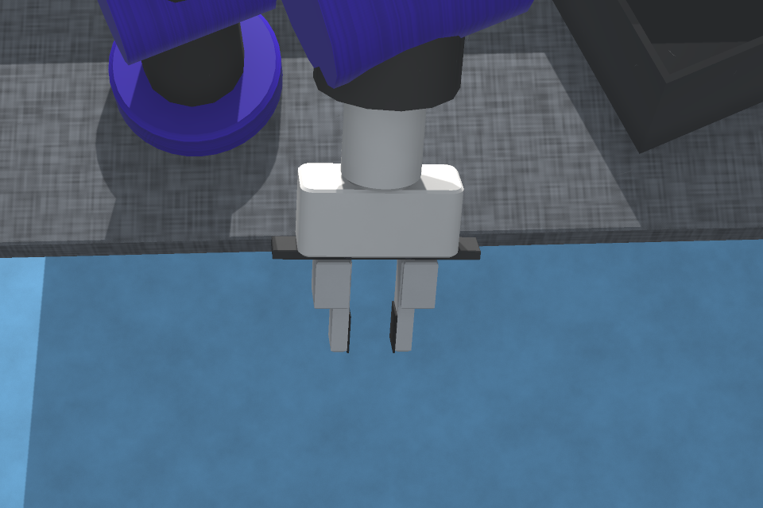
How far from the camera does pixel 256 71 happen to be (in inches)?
48.56

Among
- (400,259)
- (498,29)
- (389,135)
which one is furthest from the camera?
(498,29)

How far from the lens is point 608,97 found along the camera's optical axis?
1.26 metres

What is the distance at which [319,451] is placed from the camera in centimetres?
184.2

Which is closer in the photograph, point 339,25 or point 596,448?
point 339,25

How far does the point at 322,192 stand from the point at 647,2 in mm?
531

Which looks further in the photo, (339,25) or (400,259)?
(400,259)

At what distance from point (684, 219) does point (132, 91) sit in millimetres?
439

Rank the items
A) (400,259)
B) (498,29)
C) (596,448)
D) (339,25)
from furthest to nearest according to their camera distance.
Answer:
(596,448) > (498,29) > (400,259) > (339,25)

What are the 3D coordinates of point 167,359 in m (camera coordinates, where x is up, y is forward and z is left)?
(-0.126, 1.880, 0.254)

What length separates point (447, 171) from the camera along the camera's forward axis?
2.917ft

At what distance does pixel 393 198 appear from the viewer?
2.838 feet

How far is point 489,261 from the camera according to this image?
1930mm

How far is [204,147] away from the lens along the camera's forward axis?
4.024ft

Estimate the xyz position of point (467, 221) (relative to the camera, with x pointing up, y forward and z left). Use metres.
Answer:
(0.025, 1.227, -0.067)

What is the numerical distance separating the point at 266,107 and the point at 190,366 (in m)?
0.71

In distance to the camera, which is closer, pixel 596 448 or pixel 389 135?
pixel 389 135

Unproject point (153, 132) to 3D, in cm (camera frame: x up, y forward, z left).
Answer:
(9.4, 121.7, 17.5)

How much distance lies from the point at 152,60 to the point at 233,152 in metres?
0.11

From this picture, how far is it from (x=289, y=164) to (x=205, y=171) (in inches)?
2.60

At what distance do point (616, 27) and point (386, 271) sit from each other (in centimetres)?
78.0

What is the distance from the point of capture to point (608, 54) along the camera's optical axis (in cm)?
122.6

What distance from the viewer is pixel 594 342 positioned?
6.211 feet
